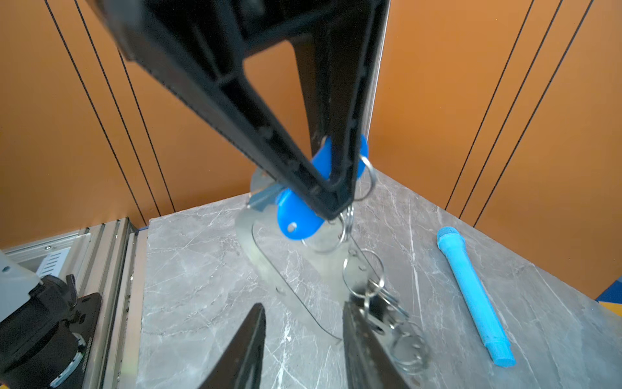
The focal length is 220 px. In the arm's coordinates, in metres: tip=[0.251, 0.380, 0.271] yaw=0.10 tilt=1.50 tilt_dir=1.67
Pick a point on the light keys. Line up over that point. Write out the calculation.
Light keys: pixel (298, 216)
Going straight down, the gripper lands at: (301, 312)
Error right in the picture ≈ -0.001 m
Error up in the picture ≈ 0.008 m
Picture right, in the arm's axes = (cos(yaw), sin(yaw)) = (cos(0.10), sin(0.10)) = (0.995, 0.100)
Picture up, in the arm's axes = (-sin(yaw), cos(yaw)) = (-0.100, 0.995)
Move = error right × picture right + error up × picture up = -0.001 × (0.995, 0.100) + 0.008 × (-0.100, 0.995) = (-0.002, 0.008) m
New position = tip + move = (0.251, 0.380) + (-0.002, 0.008) = (0.249, 0.388) m
Distance to move = √((-0.002)² + 0.008²) = 0.008 m
Lined up before moving (within 0.02 m)? 0.008 < 0.02, so yes
